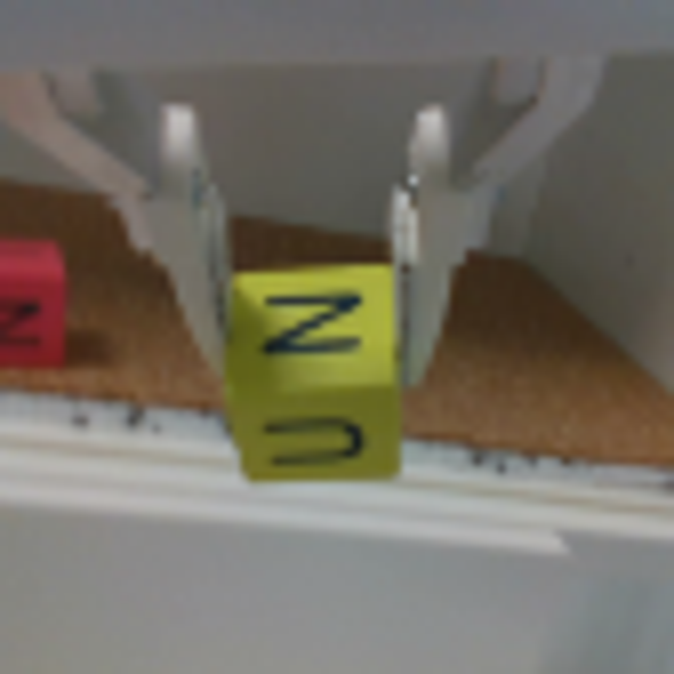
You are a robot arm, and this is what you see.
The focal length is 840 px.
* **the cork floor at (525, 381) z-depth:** 37 cm
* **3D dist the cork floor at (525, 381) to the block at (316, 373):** 22 cm
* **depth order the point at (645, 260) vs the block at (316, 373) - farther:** the point at (645, 260)
